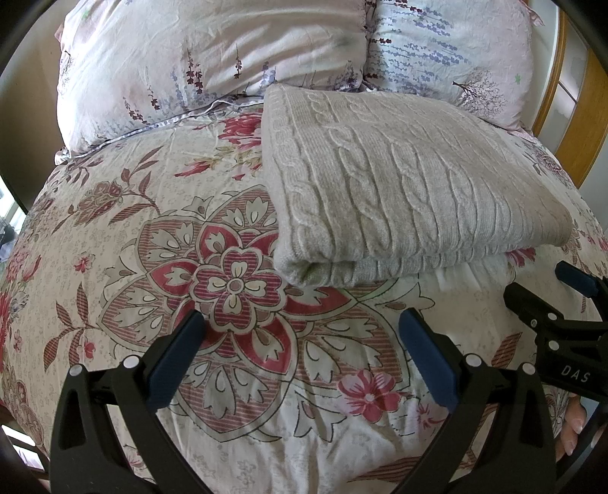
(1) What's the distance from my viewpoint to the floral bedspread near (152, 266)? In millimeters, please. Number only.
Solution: 130
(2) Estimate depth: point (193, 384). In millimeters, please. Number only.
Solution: 90
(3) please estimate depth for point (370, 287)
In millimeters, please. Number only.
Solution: 122
